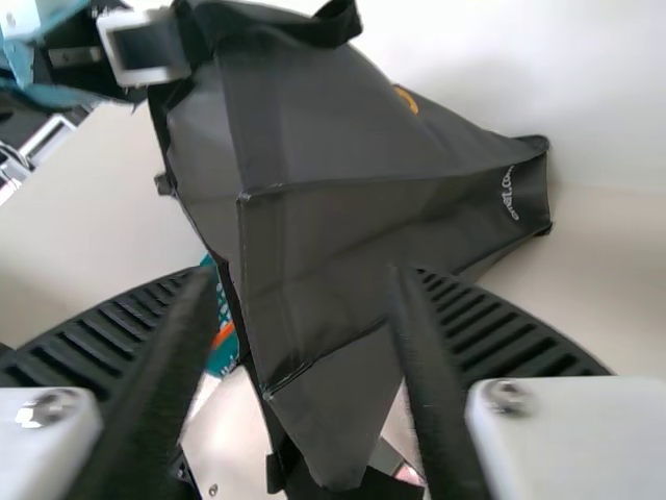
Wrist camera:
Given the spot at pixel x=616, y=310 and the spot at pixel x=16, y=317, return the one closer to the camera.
the spot at pixel x=616, y=310
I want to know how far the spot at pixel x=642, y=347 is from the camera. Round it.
about 35 cm
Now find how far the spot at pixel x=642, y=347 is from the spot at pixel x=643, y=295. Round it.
about 5 cm
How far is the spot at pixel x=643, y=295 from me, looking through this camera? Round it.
about 38 cm
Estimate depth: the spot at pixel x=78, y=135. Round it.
about 77 cm
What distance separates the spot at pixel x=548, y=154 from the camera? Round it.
about 48 cm
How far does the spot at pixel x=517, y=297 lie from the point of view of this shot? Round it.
about 45 cm
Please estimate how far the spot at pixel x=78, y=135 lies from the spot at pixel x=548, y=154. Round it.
about 80 cm
